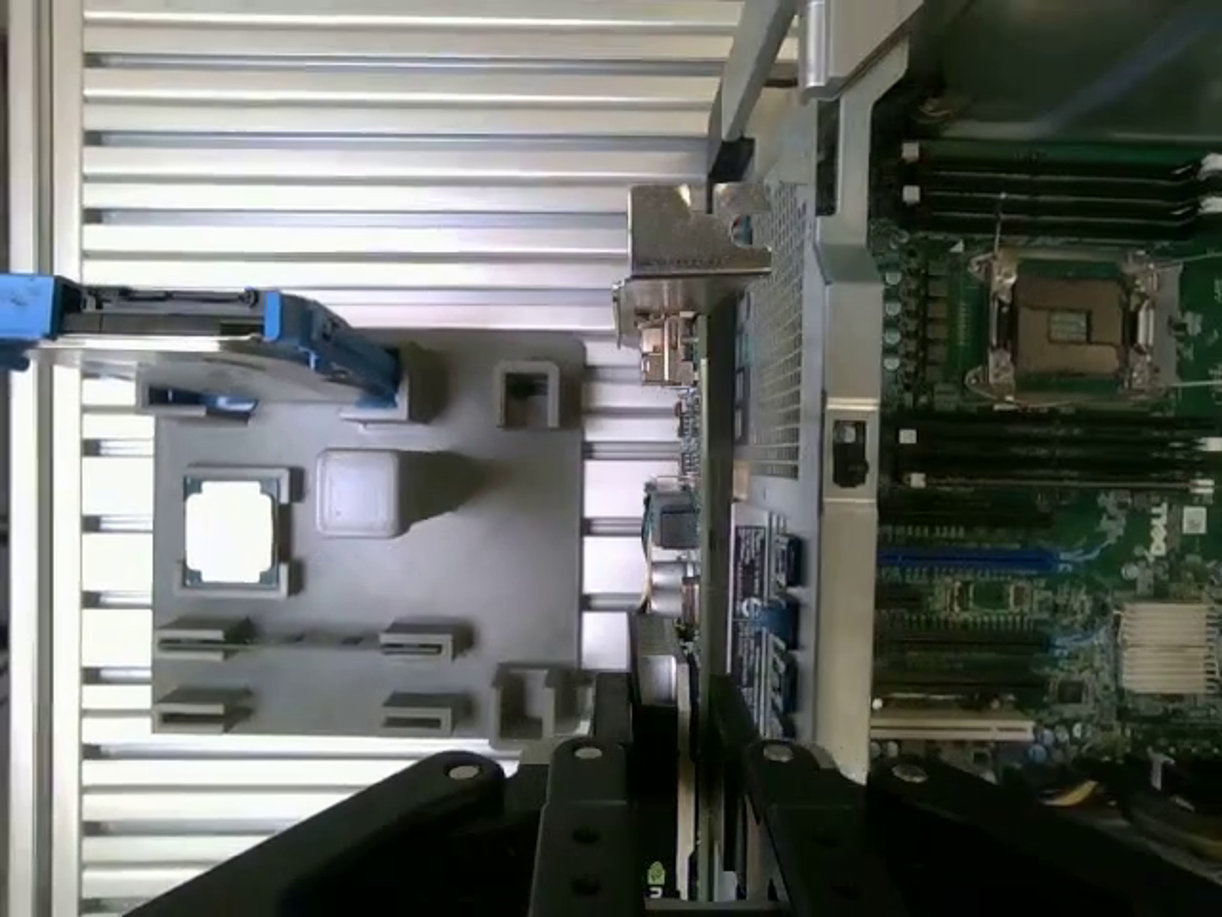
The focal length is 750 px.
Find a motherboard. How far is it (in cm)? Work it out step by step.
Position in the image: (1051, 597)
Edge pixels: (1046, 148), (1046, 770)
Size in the image = 770 - 148 = 622 px
Actual size ≈ 30.5 cm
Depth = focal length · actual size / size in the image = 750 · 30.5 / 622 = 36.8 cm
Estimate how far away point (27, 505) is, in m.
0.39
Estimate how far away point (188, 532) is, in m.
0.36
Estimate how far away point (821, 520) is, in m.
0.22
